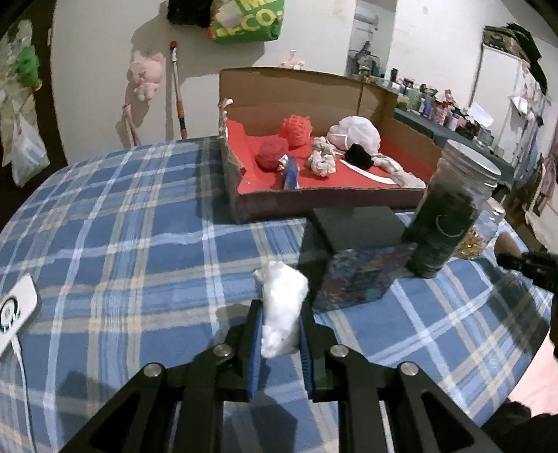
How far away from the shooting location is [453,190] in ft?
0.478

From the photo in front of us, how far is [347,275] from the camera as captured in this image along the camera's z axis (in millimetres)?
137

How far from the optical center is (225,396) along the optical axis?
2.42 inches

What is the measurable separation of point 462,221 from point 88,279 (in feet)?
1.085

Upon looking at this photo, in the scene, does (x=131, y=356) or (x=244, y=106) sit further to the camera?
(x=244, y=106)

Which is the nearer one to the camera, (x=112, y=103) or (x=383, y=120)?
(x=383, y=120)

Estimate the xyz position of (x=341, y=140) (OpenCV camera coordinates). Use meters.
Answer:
(0.113, -0.160, 0.394)

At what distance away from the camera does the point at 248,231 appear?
21.9cm

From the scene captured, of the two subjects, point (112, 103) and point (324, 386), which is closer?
point (324, 386)

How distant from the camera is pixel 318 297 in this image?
146 mm

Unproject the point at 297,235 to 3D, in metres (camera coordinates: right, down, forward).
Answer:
(0.018, 0.008, 0.222)

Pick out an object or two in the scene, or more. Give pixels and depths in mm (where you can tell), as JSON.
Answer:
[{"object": "black box", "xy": [359, 224], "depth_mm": 140}, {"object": "blue plaid tablecloth", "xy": [128, 251], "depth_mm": 186}, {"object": "white cotton wad", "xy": [282, 307], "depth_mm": 106}, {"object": "red-lined cardboard box", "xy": [317, 198], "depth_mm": 226}, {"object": "white mesh pouf", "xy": [355, 134]}]

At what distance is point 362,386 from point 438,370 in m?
0.133

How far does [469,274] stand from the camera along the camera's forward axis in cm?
20.5

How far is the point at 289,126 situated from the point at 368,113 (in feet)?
0.727

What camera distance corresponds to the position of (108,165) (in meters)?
0.327

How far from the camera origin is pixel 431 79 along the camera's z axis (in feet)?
3.906

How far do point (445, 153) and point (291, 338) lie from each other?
0.180 meters
